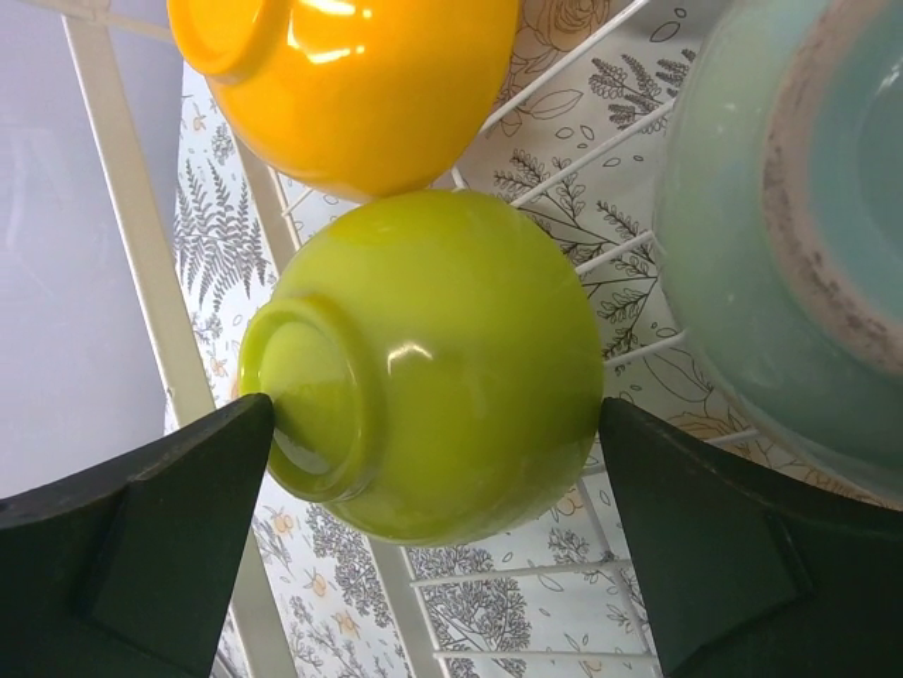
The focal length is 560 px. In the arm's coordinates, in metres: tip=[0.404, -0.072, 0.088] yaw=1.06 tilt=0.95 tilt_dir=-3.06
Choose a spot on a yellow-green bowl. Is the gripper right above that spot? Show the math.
Yellow-green bowl: pixel (438, 367)
Spot straight below the gripper: (435, 411)
Offset right in the image ~ 0.015 m
Offset up in the image ~ 0.016 m
Image right, in the arm's axes = (cos(yaw), sin(yaw)) = (cos(1.06), sin(1.06)) = (0.489, 0.872)
Image up, in the arm's axes = (-sin(yaw), cos(yaw)) = (-0.872, 0.489)
Move = offset right * image right + offset up * image up = 0.015 * (0.489, 0.872) + 0.016 * (-0.872, 0.489) = (-0.007, 0.021) m
Target = tip + move = (0.404, -0.072) + (-0.007, 0.021) = (0.397, -0.051) m
Distance to move = sqrt((-0.007)**2 + 0.021**2) = 0.022 m
Lined up (within 0.02 m)? 0.022 >= 0.02, so no
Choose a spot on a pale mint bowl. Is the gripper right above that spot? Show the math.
Pale mint bowl: pixel (804, 240)
Spot straight below the gripper: (435, 411)
Offset right in the image ~ 0.084 m
Offset up in the image ~ 0.041 m
Image right, in the arm's axes = (cos(yaw), sin(yaw)) = (cos(1.06), sin(1.06)) = (0.489, 0.872)
Image up, in the arm's axes = (-sin(yaw), cos(yaw)) = (-0.872, 0.489)
Move = offset right * image right + offset up * image up = 0.084 * (0.489, 0.872) + 0.041 * (-0.872, 0.489) = (0.005, 0.093) m
Target = tip + move = (0.404, -0.072) + (0.005, 0.093) = (0.409, 0.021) m
Distance to move = sqrt(0.005**2 + 0.093**2) = 0.093 m
Lined up (within 0.02 m)? 0.093 >= 0.02, so no
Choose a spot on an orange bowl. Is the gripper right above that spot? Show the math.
Orange bowl: pixel (353, 85)
Spot straight below the gripper: (435, 411)
Offset right in the image ~ -0.019 m
Offset up in the image ~ 0.085 m
Image right, in the arm's axes = (cos(yaw), sin(yaw)) = (cos(1.06), sin(1.06)) = (0.489, 0.872)
Image up, in the arm's axes = (-sin(yaw), cos(yaw)) = (-0.872, 0.489)
Move = offset right * image right + offset up * image up = -0.019 * (0.489, 0.872) + 0.085 * (-0.872, 0.489) = (-0.083, 0.025) m
Target = tip + move = (0.404, -0.072) + (-0.083, 0.025) = (0.321, -0.047) m
Distance to move = sqrt((-0.083)**2 + 0.025**2) = 0.087 m
Lined up (within 0.02 m)? 0.087 >= 0.02, so no
